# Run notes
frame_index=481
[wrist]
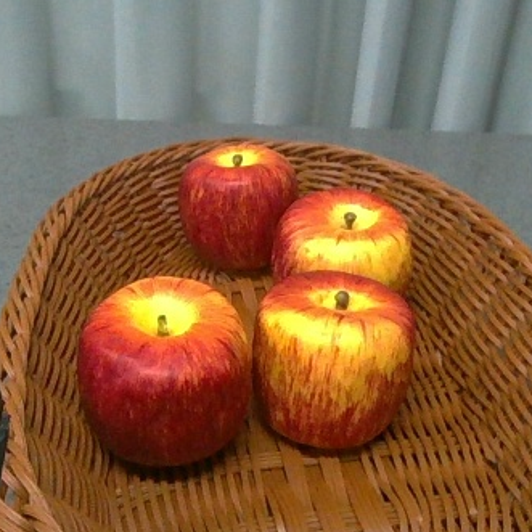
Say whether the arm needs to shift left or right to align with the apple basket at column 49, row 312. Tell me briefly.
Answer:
Left, as far as I can tell.
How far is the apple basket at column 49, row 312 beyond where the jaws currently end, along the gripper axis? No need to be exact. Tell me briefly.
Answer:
I'd say 15 cm.
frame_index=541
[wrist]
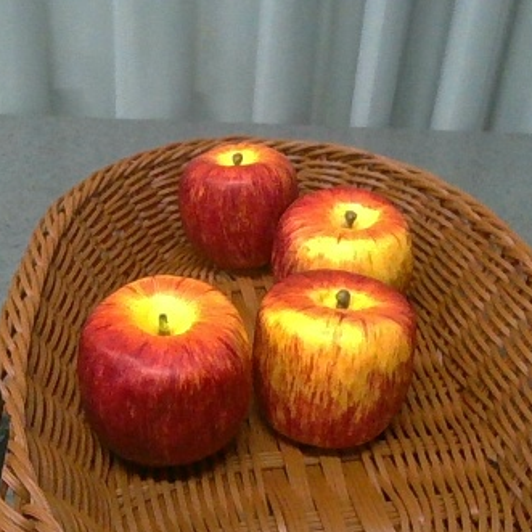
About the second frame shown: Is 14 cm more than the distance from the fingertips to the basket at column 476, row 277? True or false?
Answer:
False.
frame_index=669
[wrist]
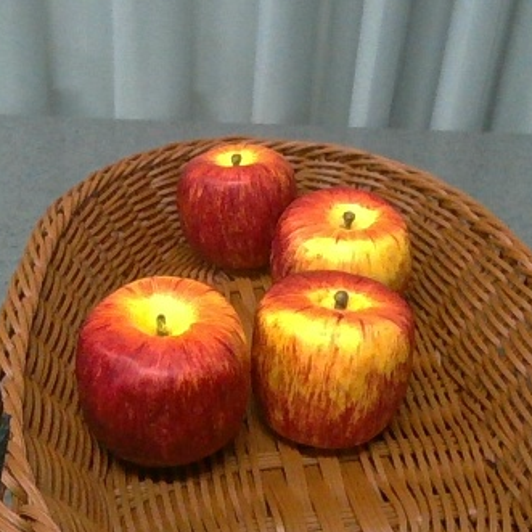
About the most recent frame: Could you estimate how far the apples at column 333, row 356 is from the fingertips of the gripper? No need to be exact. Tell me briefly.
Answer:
Approximately 15 cm.
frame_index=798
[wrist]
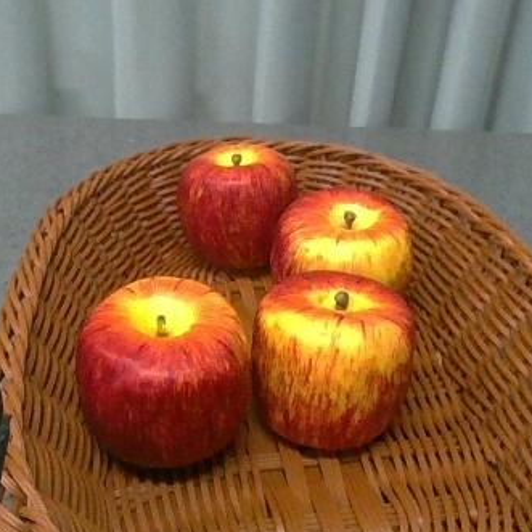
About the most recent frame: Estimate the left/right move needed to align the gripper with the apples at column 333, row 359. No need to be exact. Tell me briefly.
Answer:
Best guess: 4 cm right.
